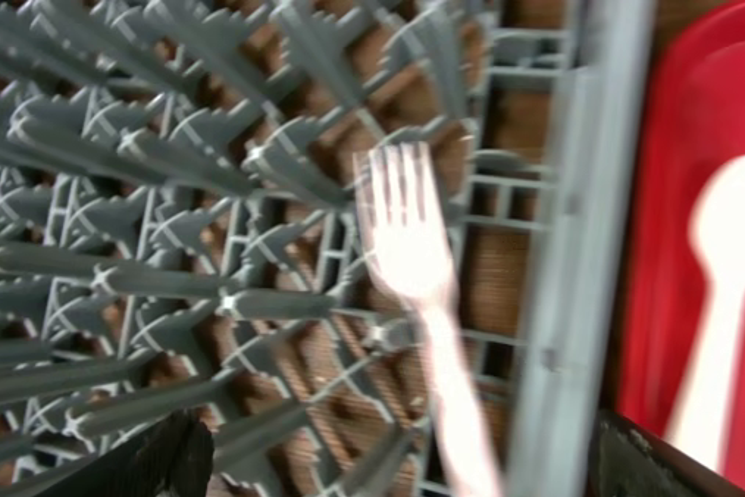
left or right to line up w/ the thin white plastic spoon at (741, 219)?
a. right
b. left
a
Estimate the distance from the camera to the thin white plastic spoon at (741, 219).
a. 11.1 in
b. 7.8 in
b
